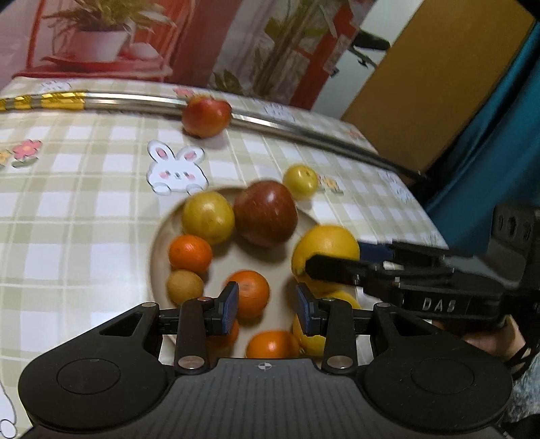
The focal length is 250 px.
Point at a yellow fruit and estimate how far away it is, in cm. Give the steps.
Pixel: (207, 214)
Edge pixels: (184, 204), (233, 227)
Size in pixels = √((233 - 184)² + (227 - 204)²) = 54 px
Real size ≈ 4.6 cm
Depth = focal length × real size / size in pixels = 250 × 4.6 / 54 = 21.3 cm
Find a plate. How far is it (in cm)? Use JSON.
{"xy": [235, 255], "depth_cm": 23.6}
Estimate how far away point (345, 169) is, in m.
0.462
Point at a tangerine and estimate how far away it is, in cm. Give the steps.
Pixel: (190, 252)
Edge pixels: (169, 248), (212, 258)
Size in pixels = √((212 - 169)² + (258 - 248)²) = 44 px
Real size ≈ 3.4 cm
Depth = focal length × real size / size in pixels = 250 × 3.4 / 44 = 19.3 cm
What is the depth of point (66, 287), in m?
0.150
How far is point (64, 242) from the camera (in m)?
0.169
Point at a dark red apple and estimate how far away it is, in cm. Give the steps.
Pixel: (265, 208)
Edge pixels: (262, 180), (269, 247)
Size in pixels = √((269 - 262)² + (247 - 180)²) = 67 px
Real size ≈ 6.1 cm
Depth = focal length × real size / size in pixels = 250 × 6.1 / 67 = 22.8 cm
